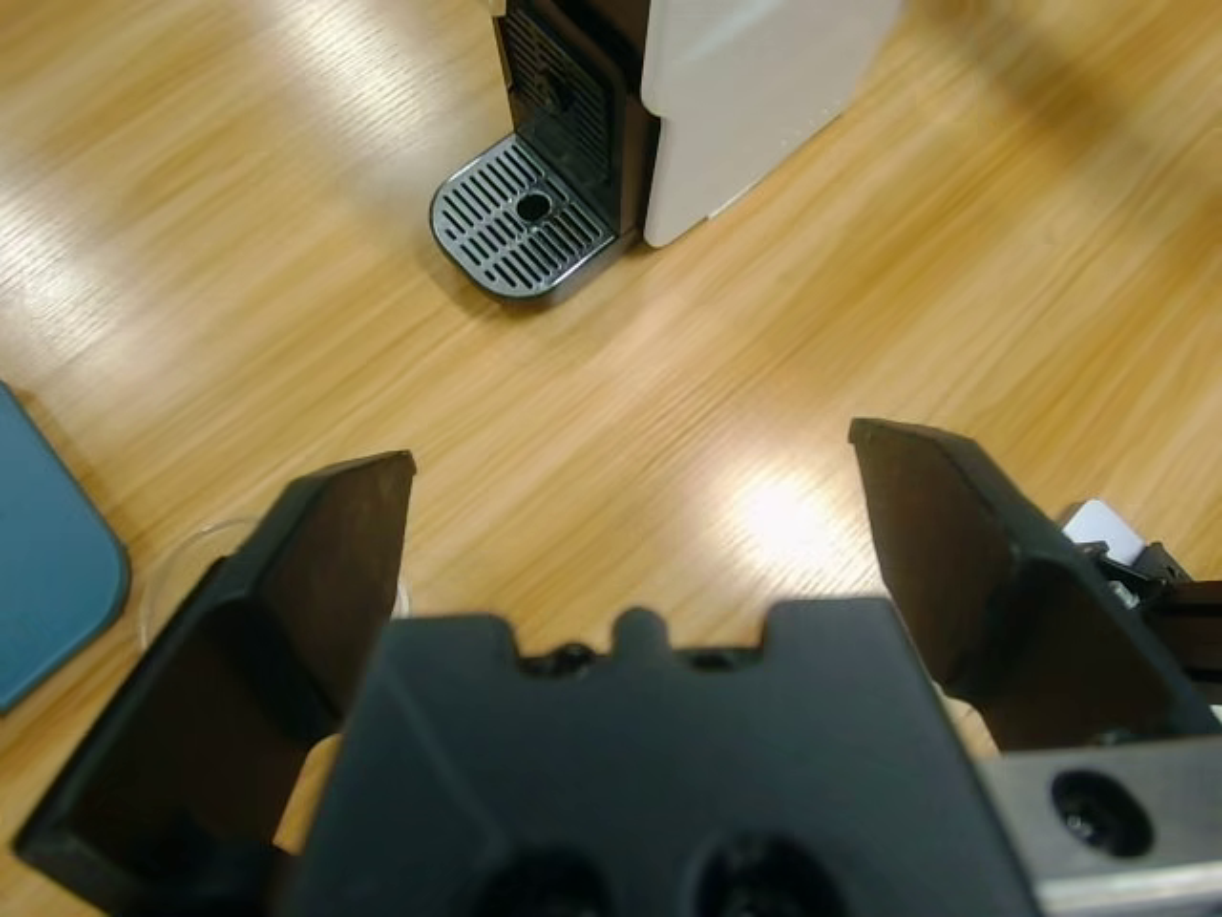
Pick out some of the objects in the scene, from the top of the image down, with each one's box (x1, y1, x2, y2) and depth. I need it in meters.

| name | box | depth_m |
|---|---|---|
| white black coffee machine | [432, 0, 901, 306] | 0.231 |
| white black plastic object | [642, 0, 901, 246] | 0.245 |
| blue tray | [0, 384, 130, 713] | 0.271 |
| clear glass cup | [137, 518, 409, 650] | 0.278 |

